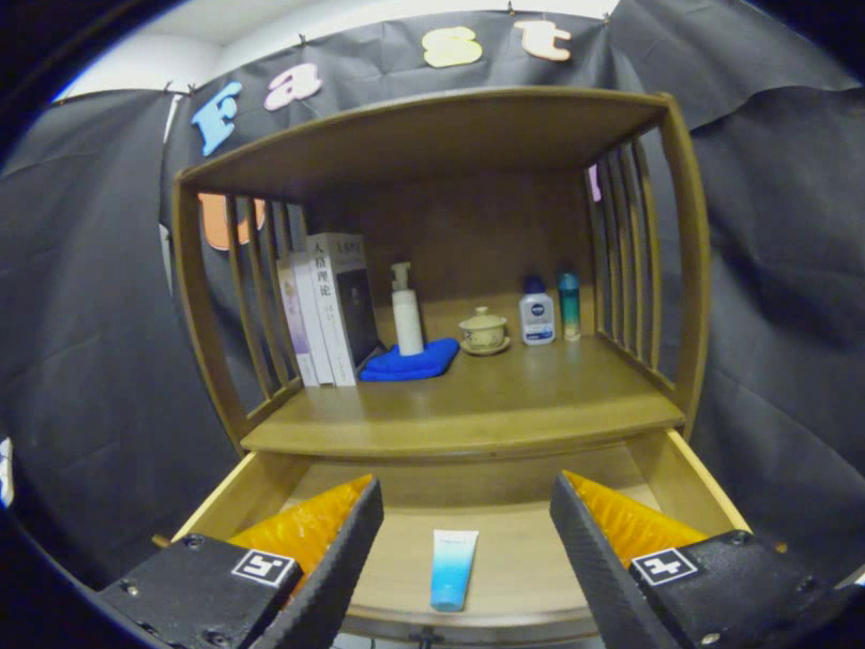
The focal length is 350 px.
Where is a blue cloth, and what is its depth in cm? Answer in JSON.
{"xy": [393, 367], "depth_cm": 52.7}
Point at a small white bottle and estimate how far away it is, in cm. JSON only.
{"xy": [535, 303], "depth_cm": 58.6}
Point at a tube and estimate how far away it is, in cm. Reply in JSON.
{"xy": [455, 541], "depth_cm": 30.5}
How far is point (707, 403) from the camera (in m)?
0.814
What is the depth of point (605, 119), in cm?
28.1
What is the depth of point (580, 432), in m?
0.318
